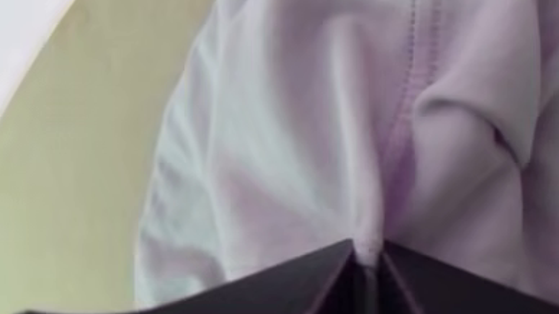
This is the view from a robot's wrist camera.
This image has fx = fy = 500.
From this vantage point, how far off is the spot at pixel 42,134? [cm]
Close to 29.6 cm.
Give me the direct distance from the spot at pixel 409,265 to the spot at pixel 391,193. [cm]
My estimate is 3.2 cm.
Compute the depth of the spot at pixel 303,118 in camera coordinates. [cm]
Close to 13.0 cm.
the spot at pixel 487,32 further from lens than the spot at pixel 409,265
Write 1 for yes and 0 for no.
1
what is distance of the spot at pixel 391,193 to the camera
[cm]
Maybe 11.0 cm.
